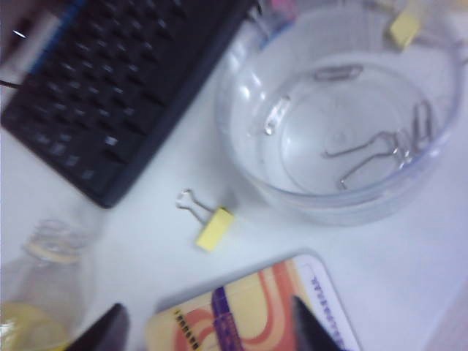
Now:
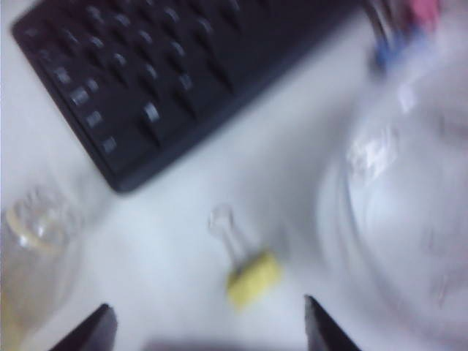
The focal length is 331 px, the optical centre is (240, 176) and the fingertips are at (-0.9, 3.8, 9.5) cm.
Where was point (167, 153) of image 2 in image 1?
[132, 166]
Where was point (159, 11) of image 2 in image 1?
[98, 70]
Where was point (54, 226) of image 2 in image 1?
[64, 243]
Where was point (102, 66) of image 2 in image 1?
[68, 122]
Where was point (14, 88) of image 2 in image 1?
[11, 164]
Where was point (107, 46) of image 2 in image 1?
[68, 107]
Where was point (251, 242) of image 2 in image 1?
[210, 206]
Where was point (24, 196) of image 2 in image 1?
[36, 230]
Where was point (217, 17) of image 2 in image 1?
[139, 59]
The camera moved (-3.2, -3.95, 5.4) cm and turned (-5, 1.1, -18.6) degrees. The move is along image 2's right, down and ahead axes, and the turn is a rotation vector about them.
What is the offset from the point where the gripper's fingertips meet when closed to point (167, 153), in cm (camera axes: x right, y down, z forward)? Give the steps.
Match in image 1: (132, 166)
Lens distortion: small
Without the rotation = (132, 166) rotated by (5, -1.1, 18.6) degrees = (137, 102)
Shift in y = 102 - 153 = -51 px
Pixels from centre = 102 - 176 = -74 px
Depth = (focal length * move down - pixels from centre * move ahead) / shift = (331 * (-3.95) - (-74) * 5.4) / (-51) = (-1307.45 - (-399.6)) / (-51) = -907.85 / (-51) = 17.8 cm
Right of the camera = (x - centre x) * depth / focal length = (167 - 240) * 17.8 / 331 = -3.9 cm
Down from the camera = (y - centre y) * depth / focal length = (153 - 176) * 17.8 / 331 = -1.2 cm
From the fingertips = (right, down, depth) - fingertips = (-3.9, -1.2, 17.8) - (-0.9, 3.8, 9.5) = (-3.0, -5.0, 8.3) cm
Would closing now pinch that exact spot? no
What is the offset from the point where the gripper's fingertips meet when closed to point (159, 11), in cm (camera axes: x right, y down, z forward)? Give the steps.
Match in image 1: (98, 70)
Lens distortion: small
Without the rotation = (98, 70) rotated by (5, -1.1, 18.6) degrees = (133, -7)
Shift in x = 133 - 159 = -26 px
Pixels from centre = 133 - 240 = -107 px
Depth = (focal length * move right - pixels from centre * move ahead) / shift = (331 * (-3.2) - (-107) * 5.4) / (-26) = (-1059.2 - (-577.8)) / (-26) = -481.4 / (-26) = 18.5 cm
Right of the camera = (x - centre x) * depth / focal length = (159 - 240) * 18.5 / 331 = -4.5 cm
Down from the camera = (y - centre y) * depth / focal length = (11 - 176) * 18.5 / 331 = -9.2 cm
From the fingertips = (right, down, depth) - fingertips = (-4.5, -9.2, 18.5) - (-0.9, 3.8, 9.5) = (-3.6, -13.0, 9.0) cm
Would closing now pinch that exact spot? no
